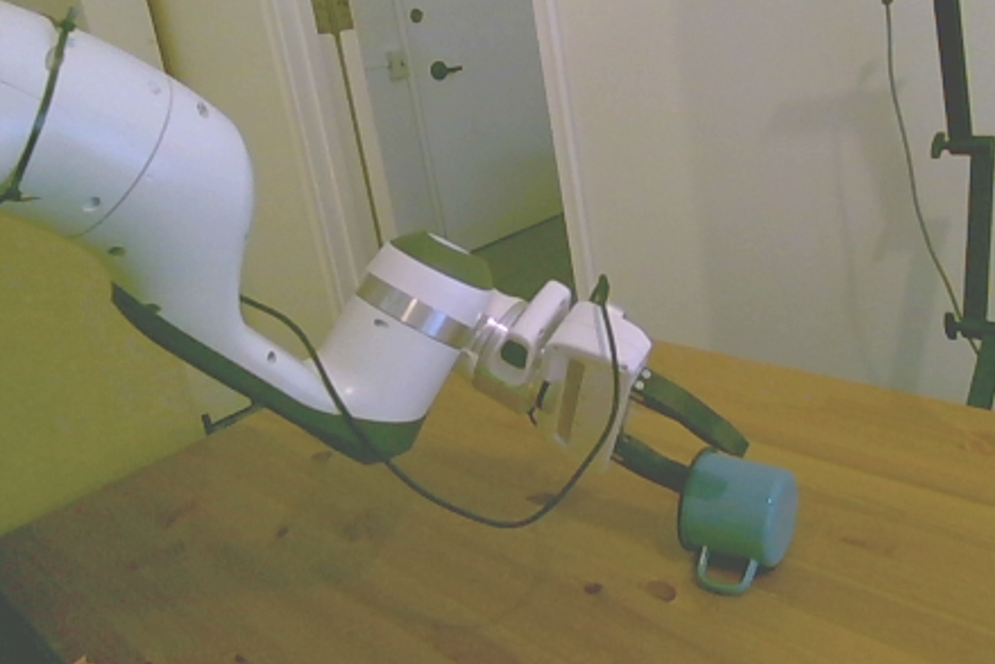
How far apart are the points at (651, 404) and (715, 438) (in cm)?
5.5
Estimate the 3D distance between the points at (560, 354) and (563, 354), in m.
0.002
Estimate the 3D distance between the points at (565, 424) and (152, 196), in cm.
41.1
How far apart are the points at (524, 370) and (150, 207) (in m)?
0.32
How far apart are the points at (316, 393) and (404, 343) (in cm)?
7.0
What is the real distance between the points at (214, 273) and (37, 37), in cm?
16.1
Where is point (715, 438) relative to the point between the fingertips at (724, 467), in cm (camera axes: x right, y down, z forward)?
-1.2, -3.4, -3.9
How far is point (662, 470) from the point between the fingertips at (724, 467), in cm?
6.1
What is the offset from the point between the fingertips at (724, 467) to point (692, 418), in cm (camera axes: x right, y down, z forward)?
-2.9, -4.9, -3.5
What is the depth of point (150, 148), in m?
0.49
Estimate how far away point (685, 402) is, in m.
0.70
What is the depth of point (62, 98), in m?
0.45
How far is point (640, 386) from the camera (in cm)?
69.6
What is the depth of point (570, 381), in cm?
73.3
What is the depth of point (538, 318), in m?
0.70
